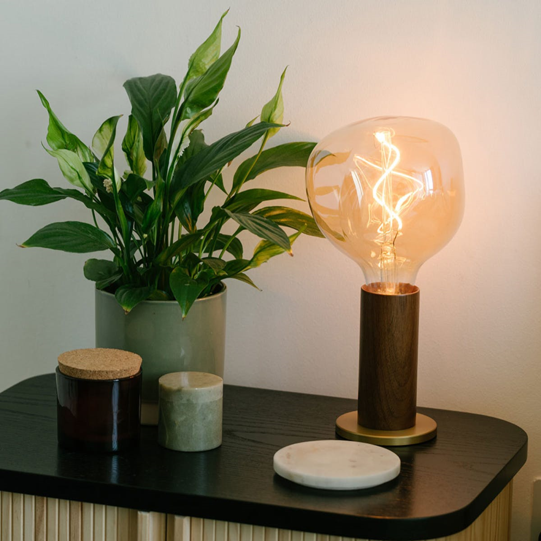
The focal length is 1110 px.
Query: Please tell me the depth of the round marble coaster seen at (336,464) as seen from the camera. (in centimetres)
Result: 103.8
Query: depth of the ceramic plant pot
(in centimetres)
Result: 116.6
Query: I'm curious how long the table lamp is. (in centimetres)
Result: 33.6
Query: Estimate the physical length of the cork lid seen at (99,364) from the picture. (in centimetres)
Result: 8.1
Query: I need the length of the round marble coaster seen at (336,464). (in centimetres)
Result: 11.7
